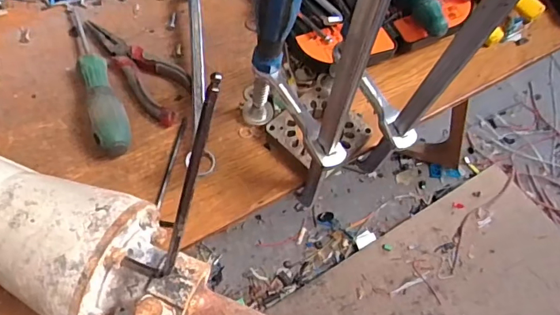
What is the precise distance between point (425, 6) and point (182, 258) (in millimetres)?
337

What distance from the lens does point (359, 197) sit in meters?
1.197

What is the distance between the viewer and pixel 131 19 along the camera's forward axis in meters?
0.495

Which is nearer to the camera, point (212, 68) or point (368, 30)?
point (368, 30)

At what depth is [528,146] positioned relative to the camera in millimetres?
1237

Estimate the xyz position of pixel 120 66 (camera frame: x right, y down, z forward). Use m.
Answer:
(-0.159, -0.090, 0.449)

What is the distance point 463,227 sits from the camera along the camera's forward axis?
110.5 centimetres

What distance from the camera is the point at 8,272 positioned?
0.284 meters

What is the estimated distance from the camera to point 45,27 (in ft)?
1.582

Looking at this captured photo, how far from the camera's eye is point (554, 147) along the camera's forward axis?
1233 mm

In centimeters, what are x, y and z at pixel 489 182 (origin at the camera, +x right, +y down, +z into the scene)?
(54.7, 6.4, 117.9)

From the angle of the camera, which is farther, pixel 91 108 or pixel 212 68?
pixel 212 68

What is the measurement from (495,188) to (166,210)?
1007mm

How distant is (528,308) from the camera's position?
1010 mm

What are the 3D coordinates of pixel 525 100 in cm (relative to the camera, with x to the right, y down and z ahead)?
(71.7, -16.8, 132.0)

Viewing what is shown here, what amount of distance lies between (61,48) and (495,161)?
3.647ft

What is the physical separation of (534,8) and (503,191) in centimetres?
77.4

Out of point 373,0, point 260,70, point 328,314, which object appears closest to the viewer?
point 373,0

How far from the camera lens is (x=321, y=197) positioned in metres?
1.185

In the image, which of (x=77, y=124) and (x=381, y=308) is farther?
(x=381, y=308)

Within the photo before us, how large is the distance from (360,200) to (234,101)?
80.3cm

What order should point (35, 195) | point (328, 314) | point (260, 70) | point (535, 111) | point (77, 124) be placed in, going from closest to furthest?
point (35, 195) → point (260, 70) → point (77, 124) → point (328, 314) → point (535, 111)

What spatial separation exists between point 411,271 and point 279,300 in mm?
317
